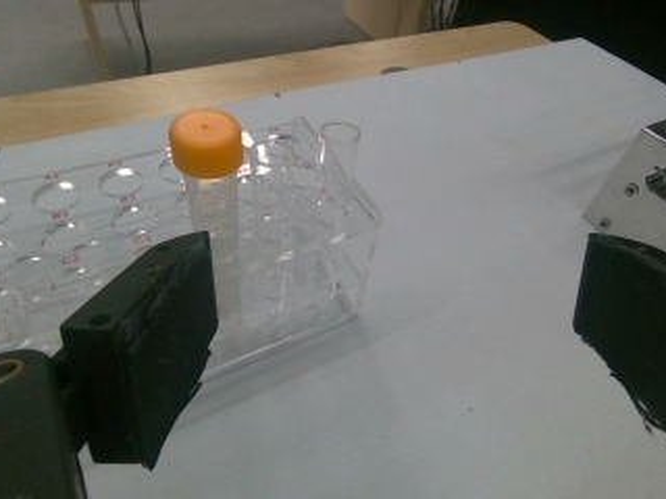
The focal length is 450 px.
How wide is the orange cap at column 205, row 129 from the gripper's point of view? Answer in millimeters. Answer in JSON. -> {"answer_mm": 19}
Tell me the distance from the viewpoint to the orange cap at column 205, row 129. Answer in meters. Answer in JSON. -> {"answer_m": 0.130}
